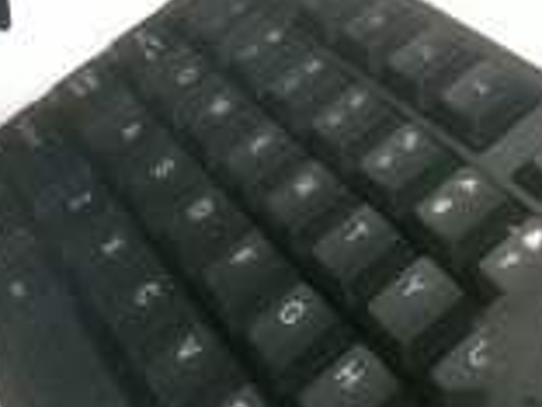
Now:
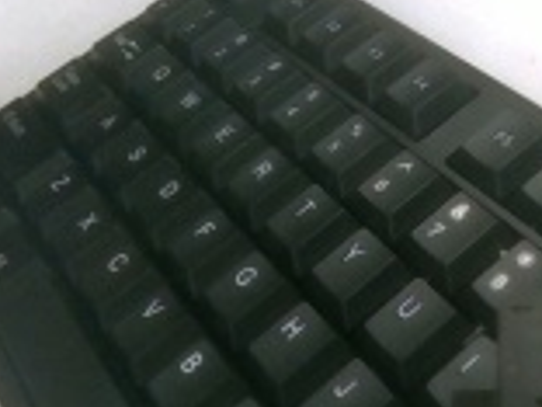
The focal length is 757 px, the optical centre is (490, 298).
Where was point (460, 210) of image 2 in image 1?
[534, 237]
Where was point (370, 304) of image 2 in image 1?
[434, 346]
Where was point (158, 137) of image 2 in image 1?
[185, 149]
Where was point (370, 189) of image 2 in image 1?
[428, 212]
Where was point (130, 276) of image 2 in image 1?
[161, 311]
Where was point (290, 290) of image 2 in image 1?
[342, 329]
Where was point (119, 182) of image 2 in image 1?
[145, 201]
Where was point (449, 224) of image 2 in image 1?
[523, 253]
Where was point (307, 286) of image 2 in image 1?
[361, 325]
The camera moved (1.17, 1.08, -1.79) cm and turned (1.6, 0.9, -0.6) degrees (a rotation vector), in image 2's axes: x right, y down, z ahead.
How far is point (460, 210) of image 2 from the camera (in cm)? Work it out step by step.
In image 1: (534, 237)
Lens distortion: small
With the camera's turn undone = (534, 237) rotated by (-1.6, -0.9, 0.6) degrees = (523, 259)
Disparity in x = 523 − 460 = 63 px
Pixels from centre = 523 − 490 = 33 px
Depth = (focal length × move right − pixels from centre × move ahead) ÷ disparity = (757 × 1.17 − 33 × (-1.79)) ÷ 63 = (885.69 − (-59.07)) ÷ 63 = 944.76 ÷ 63 = 15.0 cm
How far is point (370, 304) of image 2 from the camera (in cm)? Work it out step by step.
In image 1: (434, 346)
Lens distortion: small
With the camera's turn undone = (434, 346) rotated by (-1.6, -0.9, 0.6) degrees = (421, 367)
Disparity in y = 367 − 304 = 63 px
Pixels from centre = 367 − 298 = 69 px
Depth = (focal length × move down − pixels from centre × move ahead) ÷ disparity = (757 × 1.08 − 69 × (-1.79)) ÷ 63 = (817.56 − (-123.51)) ÷ 63 = 941.07 ÷ 63 = 14.9 cm
